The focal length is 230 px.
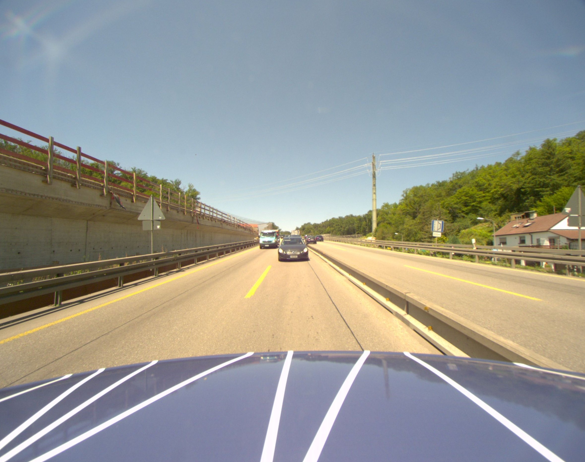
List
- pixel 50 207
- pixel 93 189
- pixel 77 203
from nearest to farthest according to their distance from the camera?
pixel 50 207
pixel 77 203
pixel 93 189

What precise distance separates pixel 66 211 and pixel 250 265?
8280 millimetres

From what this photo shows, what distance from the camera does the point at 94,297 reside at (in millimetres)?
7134

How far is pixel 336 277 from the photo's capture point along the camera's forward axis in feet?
28.6

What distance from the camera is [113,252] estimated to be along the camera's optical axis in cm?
1281

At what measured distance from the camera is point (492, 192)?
76.9 metres

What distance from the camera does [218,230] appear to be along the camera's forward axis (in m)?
30.6

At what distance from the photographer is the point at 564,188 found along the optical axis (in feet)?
140

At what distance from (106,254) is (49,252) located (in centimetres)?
294

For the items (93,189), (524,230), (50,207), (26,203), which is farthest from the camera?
(524,230)

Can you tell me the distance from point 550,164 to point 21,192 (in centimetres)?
7769

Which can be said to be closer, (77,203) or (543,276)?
(543,276)

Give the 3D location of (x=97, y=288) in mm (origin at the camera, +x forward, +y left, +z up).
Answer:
(7339, 6451, -1916)

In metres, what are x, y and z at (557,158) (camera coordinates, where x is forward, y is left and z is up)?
(48.49, -55.59, 15.10)

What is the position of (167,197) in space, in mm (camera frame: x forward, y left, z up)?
(16490, 9125, 2387)

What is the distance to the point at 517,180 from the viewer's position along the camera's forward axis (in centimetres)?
6519

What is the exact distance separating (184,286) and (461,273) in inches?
426

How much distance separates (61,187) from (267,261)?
10.2 m

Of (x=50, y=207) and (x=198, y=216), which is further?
(x=198, y=216)

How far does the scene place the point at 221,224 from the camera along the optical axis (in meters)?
30.4

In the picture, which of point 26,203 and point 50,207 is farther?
point 50,207

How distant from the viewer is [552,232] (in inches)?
1289

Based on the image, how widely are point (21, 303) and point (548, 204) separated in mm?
66973
